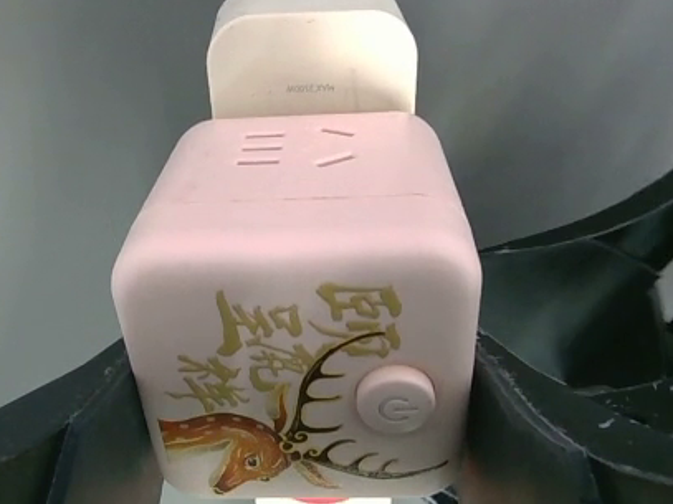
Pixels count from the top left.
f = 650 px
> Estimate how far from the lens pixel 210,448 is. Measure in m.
It's about 0.115 meters away.
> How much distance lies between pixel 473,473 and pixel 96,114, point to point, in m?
~0.171 meters
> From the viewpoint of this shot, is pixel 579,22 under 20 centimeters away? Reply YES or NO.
NO
